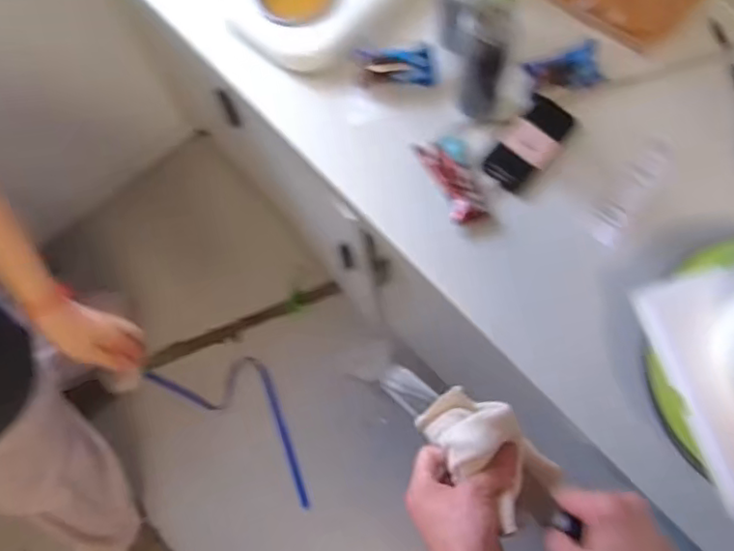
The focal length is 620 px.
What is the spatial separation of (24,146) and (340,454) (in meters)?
1.167

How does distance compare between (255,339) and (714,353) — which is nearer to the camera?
(714,353)

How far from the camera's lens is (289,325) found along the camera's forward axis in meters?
1.633

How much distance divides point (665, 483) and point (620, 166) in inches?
16.19

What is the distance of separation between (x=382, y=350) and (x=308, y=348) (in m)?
0.203

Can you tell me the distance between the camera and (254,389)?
1589mm

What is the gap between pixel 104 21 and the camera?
1603mm

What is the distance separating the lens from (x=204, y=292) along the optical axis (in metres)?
1.840

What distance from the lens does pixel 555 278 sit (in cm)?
80.2

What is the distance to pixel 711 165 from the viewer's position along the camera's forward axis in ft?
2.720

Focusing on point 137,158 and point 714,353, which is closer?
point 714,353

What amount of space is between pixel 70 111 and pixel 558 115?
1.363m

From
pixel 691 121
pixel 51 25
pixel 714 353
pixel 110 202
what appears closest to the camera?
pixel 714 353

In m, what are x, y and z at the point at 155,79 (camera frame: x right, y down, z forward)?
(-0.554, -0.515, 1.659)

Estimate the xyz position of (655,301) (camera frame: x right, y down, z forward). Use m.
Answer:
(0.303, 0.027, 0.638)

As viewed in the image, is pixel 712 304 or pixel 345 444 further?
pixel 345 444

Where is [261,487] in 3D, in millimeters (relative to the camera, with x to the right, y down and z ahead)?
(-255, 513, 1516)

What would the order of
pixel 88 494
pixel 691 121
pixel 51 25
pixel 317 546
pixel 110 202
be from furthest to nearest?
pixel 110 202 → pixel 51 25 → pixel 317 546 → pixel 88 494 → pixel 691 121

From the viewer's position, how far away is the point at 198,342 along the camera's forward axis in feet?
5.383

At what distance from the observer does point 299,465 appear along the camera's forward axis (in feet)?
4.941

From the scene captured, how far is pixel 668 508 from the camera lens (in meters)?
0.710

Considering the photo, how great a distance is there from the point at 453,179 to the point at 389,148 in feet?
0.336

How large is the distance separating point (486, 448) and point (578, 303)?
34.3 centimetres
